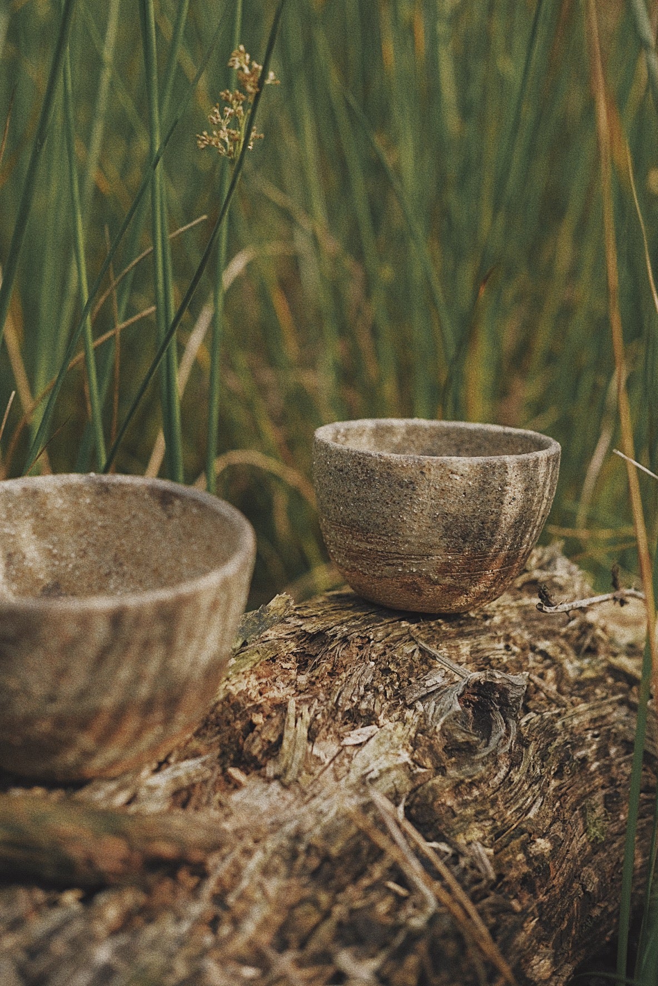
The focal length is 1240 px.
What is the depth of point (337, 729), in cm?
40.4
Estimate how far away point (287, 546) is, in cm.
71.5
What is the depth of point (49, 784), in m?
0.363
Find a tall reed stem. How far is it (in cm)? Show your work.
Pixel: (82, 260)
Endpoints: (67, 48), (100, 467)
Span in pixels = √((100 - 67)² + (467 - 48)²) = 420 px
Physical span ≈ 14.8 cm
Depth = focal length × physical span / span in pixels = 1240 × 14.8 / 420 = 43.7 cm
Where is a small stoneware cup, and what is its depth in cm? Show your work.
Pixel: (432, 507)
Endpoints: (318, 507), (548, 507)
Span in pixels = 548 - 318 = 230 px
Physical span ≈ 8.3 cm
Depth = focal length × physical span / span in pixels = 1240 × 8.3 / 230 = 44.7 cm
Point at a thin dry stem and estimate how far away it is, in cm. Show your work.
Pixel: (182, 382)
Endpoints: (150, 476), (209, 305)
Span in pixels = √((209 - 150)² + (476 - 305)²) = 181 px
Physical span ≈ 8.7 cm
Depth = focal length × physical span / span in pixels = 1240 × 8.7 / 181 = 59.6 cm
